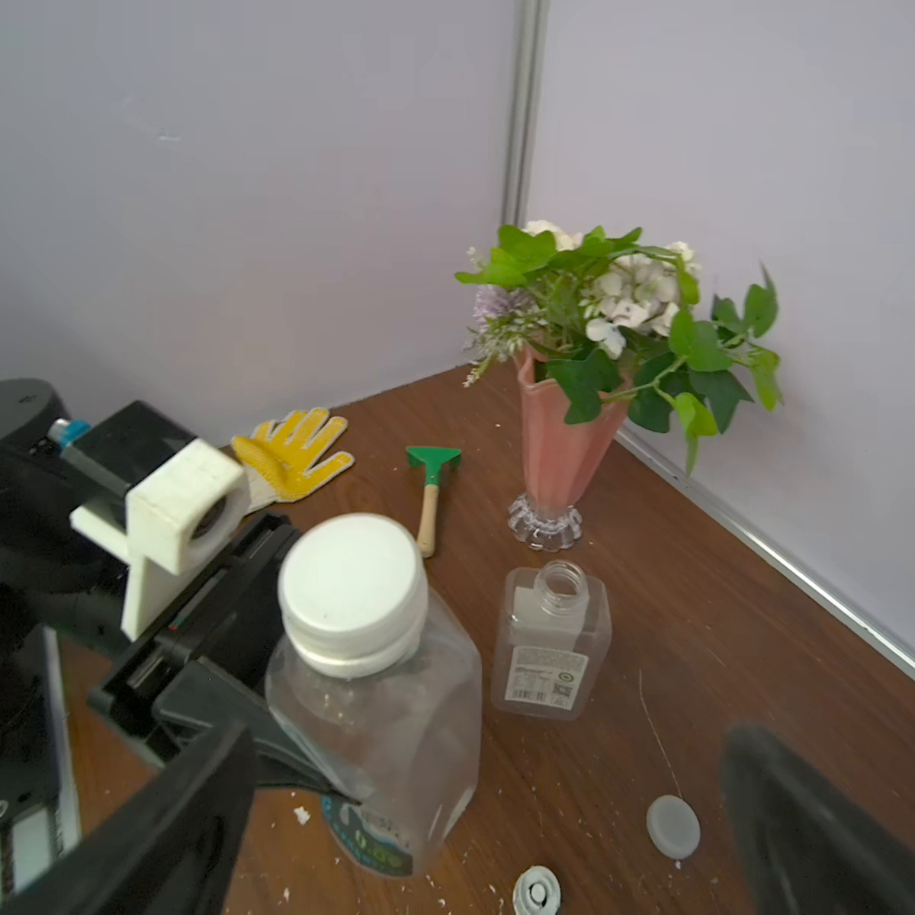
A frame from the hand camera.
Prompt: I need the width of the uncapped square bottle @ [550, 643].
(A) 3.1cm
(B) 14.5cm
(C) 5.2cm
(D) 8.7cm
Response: D

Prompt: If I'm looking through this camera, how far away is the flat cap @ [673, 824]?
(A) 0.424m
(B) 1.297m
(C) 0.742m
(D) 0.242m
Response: A

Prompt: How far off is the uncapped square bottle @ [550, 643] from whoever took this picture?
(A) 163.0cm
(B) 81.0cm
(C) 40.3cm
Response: C

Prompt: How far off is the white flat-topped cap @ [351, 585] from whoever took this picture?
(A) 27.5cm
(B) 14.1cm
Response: B

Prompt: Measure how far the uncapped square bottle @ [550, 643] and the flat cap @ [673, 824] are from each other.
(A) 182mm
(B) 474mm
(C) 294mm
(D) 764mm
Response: A

